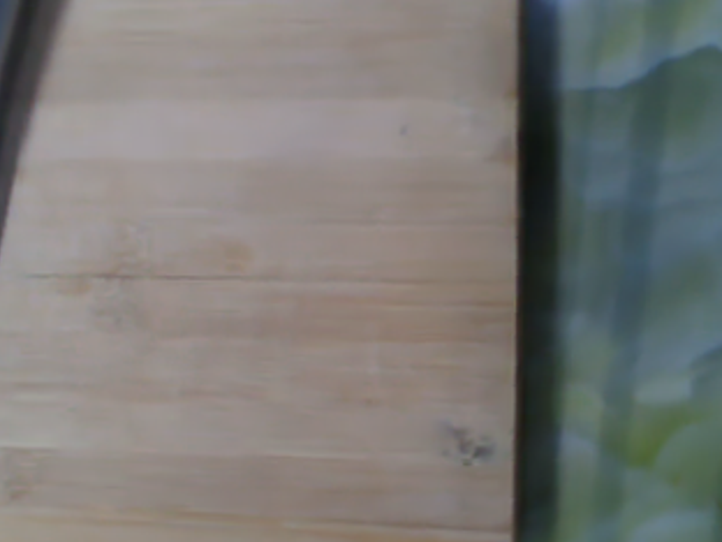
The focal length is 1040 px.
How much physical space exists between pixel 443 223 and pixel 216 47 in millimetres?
99

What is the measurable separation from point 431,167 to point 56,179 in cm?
13.2

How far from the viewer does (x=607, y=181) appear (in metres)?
0.351

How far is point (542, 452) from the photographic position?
353 millimetres

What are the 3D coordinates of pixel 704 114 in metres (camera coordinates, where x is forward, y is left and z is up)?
(0.345, -0.114, 0.052)

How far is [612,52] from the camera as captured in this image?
0.351 meters

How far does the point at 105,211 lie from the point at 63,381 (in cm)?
6.1

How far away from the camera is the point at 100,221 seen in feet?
1.207

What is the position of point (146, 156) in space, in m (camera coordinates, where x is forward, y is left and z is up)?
(0.365, 0.074, 0.039)

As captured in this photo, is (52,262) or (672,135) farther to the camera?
(52,262)

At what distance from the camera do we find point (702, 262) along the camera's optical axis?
344 millimetres

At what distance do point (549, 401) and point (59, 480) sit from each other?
6.83 inches

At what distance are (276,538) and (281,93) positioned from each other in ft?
0.494

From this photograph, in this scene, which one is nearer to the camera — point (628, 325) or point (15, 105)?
point (628, 325)

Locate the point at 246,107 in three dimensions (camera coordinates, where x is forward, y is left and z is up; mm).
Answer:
(359, 39, 55)

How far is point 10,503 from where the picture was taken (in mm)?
372

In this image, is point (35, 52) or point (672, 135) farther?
point (35, 52)

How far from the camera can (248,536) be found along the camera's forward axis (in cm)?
35.5

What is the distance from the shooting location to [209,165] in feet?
1.184

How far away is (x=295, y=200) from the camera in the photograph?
0.355 m

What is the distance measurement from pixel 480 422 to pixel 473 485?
0.068ft
